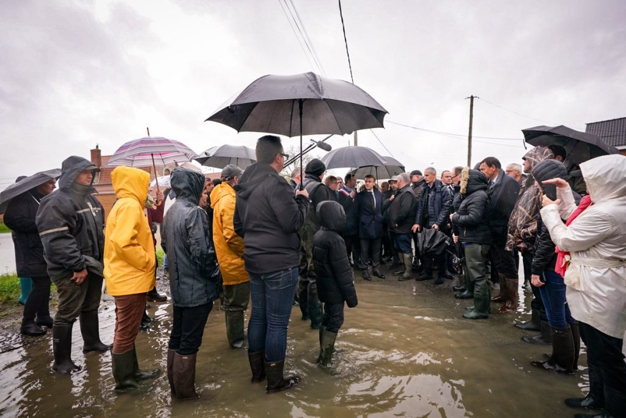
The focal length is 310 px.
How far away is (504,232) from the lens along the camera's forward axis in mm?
4777

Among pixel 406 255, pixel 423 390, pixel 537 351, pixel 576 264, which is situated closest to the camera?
pixel 576 264

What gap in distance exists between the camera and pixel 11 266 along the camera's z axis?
8.46 metres

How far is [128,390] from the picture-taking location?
9.45ft

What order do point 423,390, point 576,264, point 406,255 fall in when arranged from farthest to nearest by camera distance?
point 406,255
point 423,390
point 576,264

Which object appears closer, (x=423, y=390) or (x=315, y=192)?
(x=423, y=390)

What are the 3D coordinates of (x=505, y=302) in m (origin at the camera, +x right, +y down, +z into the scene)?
(3.02, 1.46, 4.82)

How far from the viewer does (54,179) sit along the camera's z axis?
14.6 ft

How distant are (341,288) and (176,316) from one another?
1.52 meters

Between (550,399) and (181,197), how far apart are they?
3.67 metres

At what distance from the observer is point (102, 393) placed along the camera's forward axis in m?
2.89

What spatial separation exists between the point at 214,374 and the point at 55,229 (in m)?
2.17

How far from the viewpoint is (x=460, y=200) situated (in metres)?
5.66

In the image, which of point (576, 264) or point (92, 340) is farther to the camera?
point (92, 340)

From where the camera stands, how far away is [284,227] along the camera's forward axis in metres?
2.59

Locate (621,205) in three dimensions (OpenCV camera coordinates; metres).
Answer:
(2.12, -0.03, 2.12)

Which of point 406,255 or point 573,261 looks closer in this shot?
point 573,261

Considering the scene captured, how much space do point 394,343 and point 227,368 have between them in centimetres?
199

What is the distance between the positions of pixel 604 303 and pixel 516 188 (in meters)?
2.91

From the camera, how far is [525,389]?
2.81m

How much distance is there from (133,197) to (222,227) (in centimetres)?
91

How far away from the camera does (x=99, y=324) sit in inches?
182

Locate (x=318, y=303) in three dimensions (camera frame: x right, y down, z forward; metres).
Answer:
(0.08, 1.27, 4.15)
